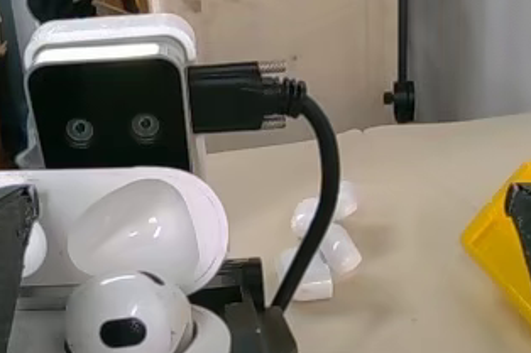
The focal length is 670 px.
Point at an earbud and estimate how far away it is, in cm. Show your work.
Pixel: (125, 320)
Edge pixels: (66, 324), (190, 324)
Size in pixels = 190 - 66 = 124 px
Real size ≈ 2.2 cm
Depth = focal length × real size / size in pixels = 670 × 2.2 / 124 = 11.9 cm
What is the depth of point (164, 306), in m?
0.114
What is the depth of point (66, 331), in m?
0.112
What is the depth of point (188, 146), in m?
0.177
